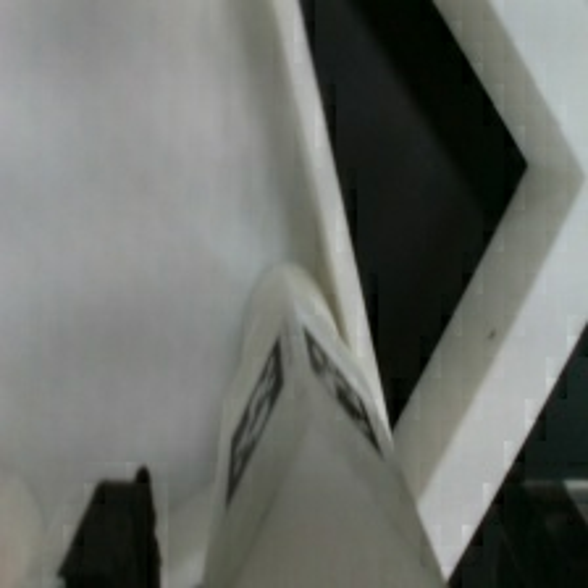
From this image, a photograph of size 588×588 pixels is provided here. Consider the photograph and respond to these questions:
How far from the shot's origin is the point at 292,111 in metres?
0.14

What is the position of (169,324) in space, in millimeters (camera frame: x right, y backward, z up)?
(-47, -150, -7)

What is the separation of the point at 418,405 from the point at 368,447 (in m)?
0.09

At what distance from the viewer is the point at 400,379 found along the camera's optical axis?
164 mm

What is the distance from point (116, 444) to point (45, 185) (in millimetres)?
57

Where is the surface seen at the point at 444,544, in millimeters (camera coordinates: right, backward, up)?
(50, -143, -49)

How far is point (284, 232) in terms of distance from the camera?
15.0 cm

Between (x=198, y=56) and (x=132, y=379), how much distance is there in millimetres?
69

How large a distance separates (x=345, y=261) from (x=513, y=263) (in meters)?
0.06

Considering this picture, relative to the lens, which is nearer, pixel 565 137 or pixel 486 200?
pixel 565 137

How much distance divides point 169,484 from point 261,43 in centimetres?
9.8

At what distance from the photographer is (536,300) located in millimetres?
134

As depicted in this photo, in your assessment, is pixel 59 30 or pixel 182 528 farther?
pixel 182 528

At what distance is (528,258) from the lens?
0.14 metres

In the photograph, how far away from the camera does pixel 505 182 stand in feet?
0.52

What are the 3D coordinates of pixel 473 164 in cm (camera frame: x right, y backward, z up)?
(6.6, -15.5, 2.6)

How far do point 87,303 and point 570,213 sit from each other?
0.16m

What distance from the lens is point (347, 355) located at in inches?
4.80

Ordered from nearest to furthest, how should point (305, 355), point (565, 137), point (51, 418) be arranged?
1. point (305, 355)
2. point (565, 137)
3. point (51, 418)

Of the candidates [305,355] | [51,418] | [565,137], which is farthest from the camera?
[51,418]

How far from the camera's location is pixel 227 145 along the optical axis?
0.14m

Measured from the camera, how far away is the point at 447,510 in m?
0.14
